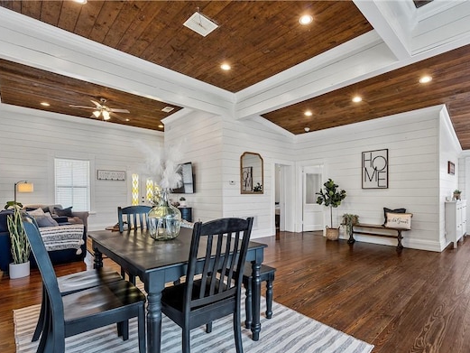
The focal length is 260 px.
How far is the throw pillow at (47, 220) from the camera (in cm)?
418.4
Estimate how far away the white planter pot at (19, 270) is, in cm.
344.3
